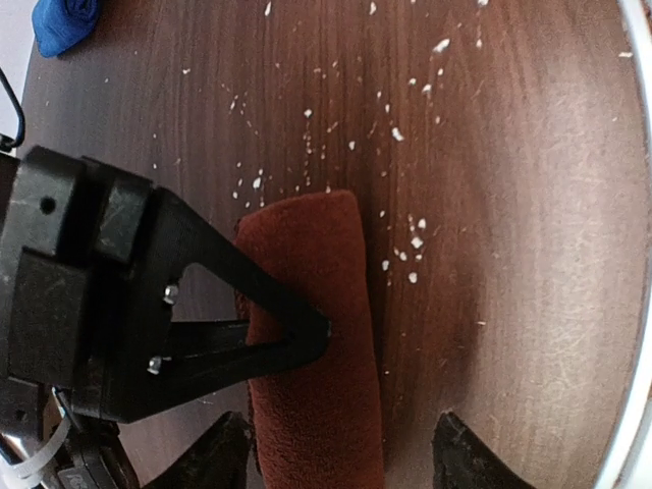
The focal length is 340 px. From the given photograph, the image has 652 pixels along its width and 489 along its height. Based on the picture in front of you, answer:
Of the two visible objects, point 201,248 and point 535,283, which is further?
point 535,283

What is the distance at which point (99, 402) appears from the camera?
0.069m

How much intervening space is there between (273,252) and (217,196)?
0.078 metres

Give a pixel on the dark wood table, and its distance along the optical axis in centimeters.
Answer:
(510, 203), 12.4 centimeters

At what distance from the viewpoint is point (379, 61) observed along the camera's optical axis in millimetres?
139

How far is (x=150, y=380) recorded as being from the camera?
0.079 meters

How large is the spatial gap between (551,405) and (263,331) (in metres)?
0.129

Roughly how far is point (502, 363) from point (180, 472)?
0.419ft

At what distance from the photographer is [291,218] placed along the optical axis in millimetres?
126

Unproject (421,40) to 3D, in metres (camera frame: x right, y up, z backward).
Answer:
(0.039, 0.096, -0.130)

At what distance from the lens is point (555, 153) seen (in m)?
0.114

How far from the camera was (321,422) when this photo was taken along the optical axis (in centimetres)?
12.8

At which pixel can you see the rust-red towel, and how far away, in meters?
(306,245), 0.126 meters

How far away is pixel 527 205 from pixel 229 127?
154mm

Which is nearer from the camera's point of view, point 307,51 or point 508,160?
point 508,160

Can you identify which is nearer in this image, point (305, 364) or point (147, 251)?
point (147, 251)

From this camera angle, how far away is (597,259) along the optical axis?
0.364ft

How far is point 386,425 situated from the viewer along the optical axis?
0.511 ft

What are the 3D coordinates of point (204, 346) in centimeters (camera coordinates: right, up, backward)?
(-5.2, -3.7, -12.6)
